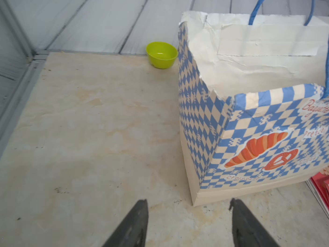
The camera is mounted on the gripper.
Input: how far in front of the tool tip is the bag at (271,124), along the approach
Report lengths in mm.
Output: 61 millimetres.
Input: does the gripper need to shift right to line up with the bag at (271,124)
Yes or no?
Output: Yes.
